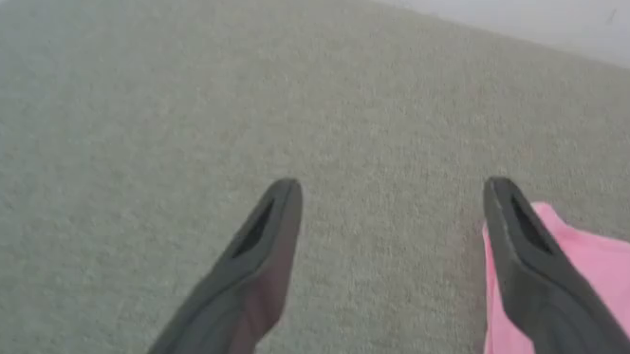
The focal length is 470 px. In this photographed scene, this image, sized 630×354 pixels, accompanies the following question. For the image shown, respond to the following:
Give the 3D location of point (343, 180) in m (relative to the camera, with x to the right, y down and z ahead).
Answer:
(0.016, 0.002, 0.269)

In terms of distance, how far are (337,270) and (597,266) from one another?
0.138 m

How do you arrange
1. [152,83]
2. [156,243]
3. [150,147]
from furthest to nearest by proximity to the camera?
[152,83]
[150,147]
[156,243]

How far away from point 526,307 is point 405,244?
16.9cm

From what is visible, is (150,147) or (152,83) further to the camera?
(152,83)

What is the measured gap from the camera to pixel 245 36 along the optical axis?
1.191 feet

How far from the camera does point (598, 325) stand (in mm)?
62

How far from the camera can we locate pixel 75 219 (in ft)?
0.845

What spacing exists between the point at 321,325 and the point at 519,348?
0.296 feet

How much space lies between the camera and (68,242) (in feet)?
0.819

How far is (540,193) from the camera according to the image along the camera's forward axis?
0.269m

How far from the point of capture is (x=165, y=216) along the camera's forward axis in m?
0.256

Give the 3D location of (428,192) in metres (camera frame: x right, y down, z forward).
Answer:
(0.064, 0.009, 0.266)

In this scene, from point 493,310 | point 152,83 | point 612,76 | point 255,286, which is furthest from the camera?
point 612,76

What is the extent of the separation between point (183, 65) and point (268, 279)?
0.276m

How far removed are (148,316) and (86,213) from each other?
0.219ft

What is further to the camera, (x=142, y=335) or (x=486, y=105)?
(x=486, y=105)

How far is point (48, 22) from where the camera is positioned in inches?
14.69

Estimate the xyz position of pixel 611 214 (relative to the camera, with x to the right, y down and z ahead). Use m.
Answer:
(0.179, 0.025, 0.262)

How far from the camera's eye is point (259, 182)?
0.268m

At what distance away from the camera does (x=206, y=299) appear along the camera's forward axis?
80 mm

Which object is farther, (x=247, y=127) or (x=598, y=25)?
(x=598, y=25)

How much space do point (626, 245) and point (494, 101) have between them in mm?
135
